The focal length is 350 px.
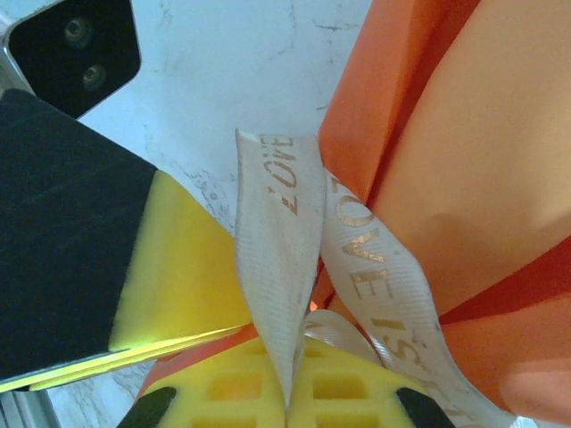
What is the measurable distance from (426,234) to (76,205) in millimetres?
72

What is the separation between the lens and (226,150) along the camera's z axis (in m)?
0.202

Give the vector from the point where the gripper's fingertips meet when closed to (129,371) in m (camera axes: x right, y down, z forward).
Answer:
(-0.104, 0.067, 0.139)

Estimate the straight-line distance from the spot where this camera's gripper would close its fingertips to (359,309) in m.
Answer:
0.023

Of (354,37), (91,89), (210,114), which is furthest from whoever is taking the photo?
(210,114)

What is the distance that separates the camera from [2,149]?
63mm

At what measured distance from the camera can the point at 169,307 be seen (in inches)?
2.40

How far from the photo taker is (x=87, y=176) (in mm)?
66

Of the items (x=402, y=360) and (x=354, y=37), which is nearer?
(x=402, y=360)

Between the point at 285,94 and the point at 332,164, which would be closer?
the point at 332,164

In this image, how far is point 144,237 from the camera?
0.204 ft

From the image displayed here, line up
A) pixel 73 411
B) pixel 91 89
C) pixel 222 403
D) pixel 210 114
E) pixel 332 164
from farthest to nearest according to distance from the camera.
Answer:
pixel 73 411 > pixel 210 114 > pixel 91 89 > pixel 332 164 > pixel 222 403

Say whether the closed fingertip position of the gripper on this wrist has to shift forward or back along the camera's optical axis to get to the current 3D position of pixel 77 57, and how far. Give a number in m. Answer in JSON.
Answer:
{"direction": "forward", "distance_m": 0.022}

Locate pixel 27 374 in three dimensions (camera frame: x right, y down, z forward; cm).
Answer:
(-3.8, 2.3, 5.1)

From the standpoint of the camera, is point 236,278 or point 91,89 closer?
point 236,278

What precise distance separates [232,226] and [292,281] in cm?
12.8

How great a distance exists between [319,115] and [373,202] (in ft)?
0.295

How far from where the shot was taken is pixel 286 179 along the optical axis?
8.6 cm

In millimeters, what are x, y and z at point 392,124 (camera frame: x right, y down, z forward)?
(28, -24, 91)

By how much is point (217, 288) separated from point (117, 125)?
0.237 m

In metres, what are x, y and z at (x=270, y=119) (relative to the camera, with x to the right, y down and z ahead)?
(-0.008, -0.052, 0.187)

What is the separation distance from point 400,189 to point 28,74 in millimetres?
113

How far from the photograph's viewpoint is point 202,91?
0.709 ft

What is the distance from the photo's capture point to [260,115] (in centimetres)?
19.0

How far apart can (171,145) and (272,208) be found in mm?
170

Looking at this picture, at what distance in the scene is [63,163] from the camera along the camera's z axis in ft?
0.215

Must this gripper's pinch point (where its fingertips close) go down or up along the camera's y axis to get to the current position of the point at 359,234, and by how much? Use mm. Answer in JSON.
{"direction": "up", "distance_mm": 32}
